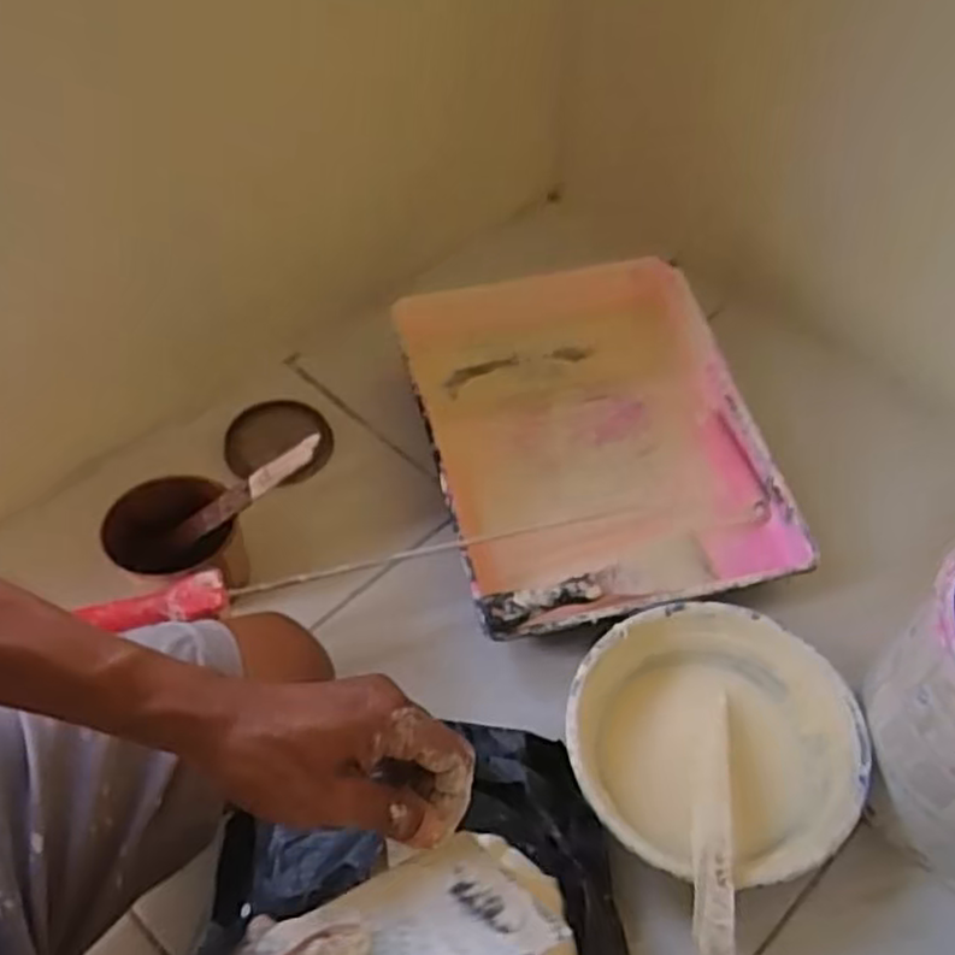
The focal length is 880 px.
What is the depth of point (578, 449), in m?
0.754
